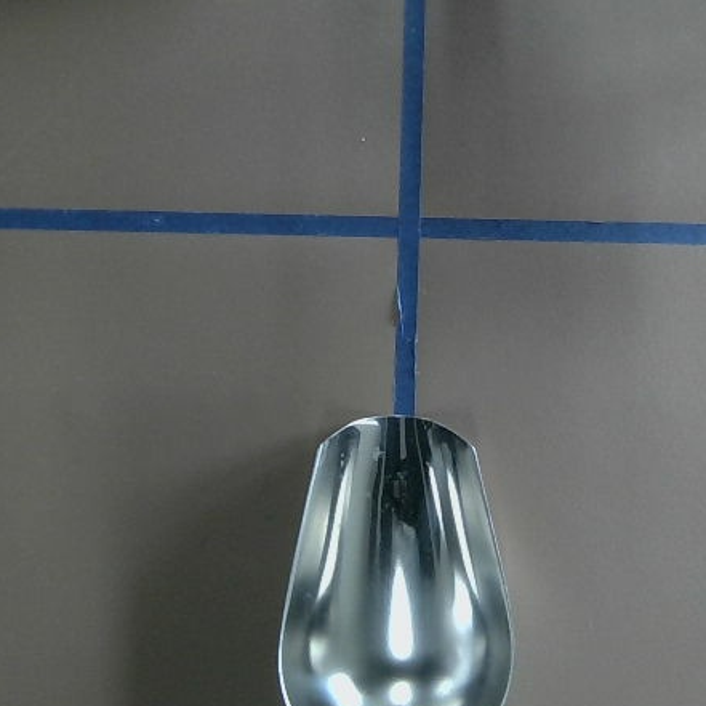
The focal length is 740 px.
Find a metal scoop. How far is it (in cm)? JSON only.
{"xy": [396, 634], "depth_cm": 31.9}
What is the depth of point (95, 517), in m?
0.344
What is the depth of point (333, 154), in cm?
35.0
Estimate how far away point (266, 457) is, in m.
0.346
